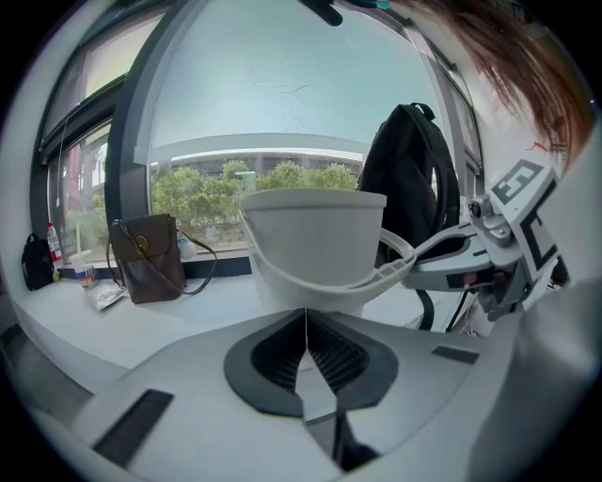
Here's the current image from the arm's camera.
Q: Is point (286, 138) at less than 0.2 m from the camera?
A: nope
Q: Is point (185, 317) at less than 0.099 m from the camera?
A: nope
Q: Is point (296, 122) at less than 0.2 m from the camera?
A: nope
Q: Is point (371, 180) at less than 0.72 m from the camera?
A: yep
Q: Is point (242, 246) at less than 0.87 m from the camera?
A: yep
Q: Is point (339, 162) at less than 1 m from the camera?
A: yep
